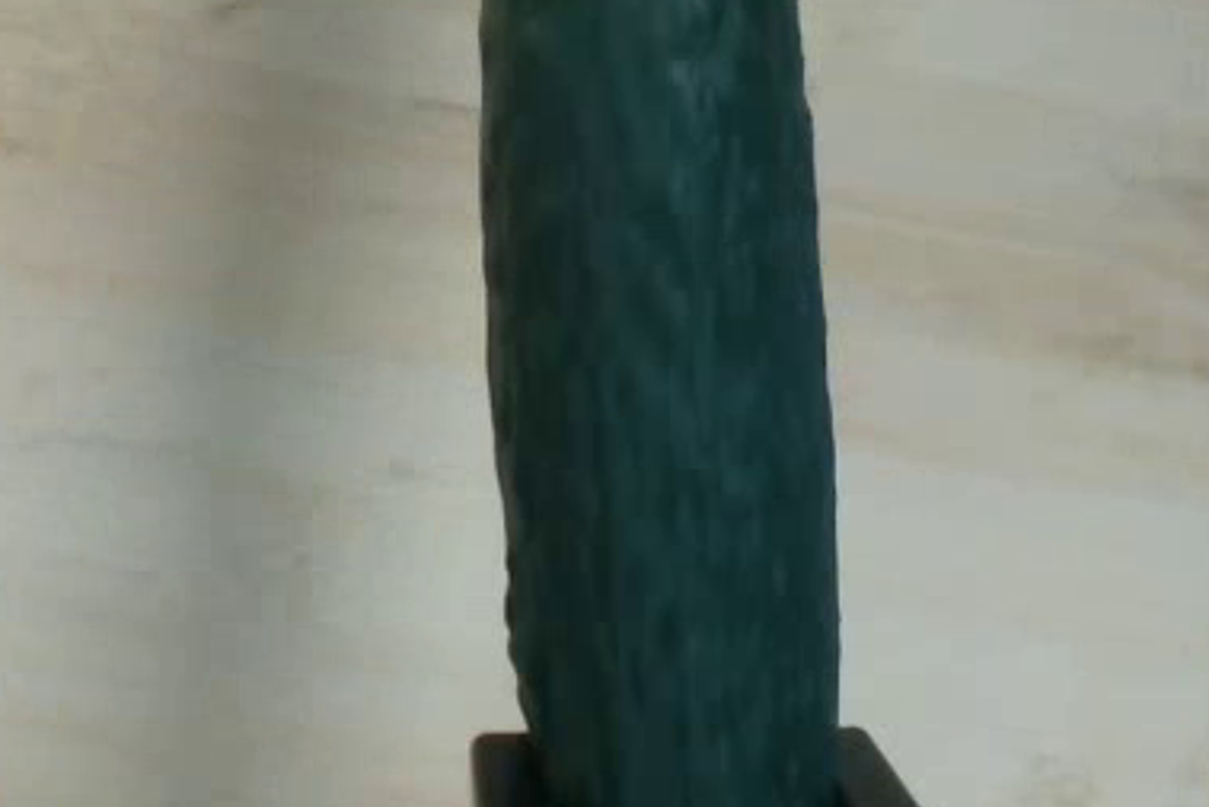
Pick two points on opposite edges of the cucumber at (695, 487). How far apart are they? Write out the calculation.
Physical size ≈ 3.0 cm
Endpoints: (501, 499), (832, 480)
Size in pixels = √((832 - 501)² + (499 - 480)²) = 332 px
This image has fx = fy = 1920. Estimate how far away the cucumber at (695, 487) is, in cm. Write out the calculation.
Distance from the camera = focal length × physical size / size in pixels = 1920 × 3.0 / 332 = 17.3 cm
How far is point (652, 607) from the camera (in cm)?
16.6
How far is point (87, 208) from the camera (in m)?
0.32
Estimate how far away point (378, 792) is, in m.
0.30
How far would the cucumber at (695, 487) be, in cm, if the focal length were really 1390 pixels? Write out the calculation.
Distance from the camera = focal length × physical size / size in pixels = 1390 × 3.0 / 332 = 12.6 cm
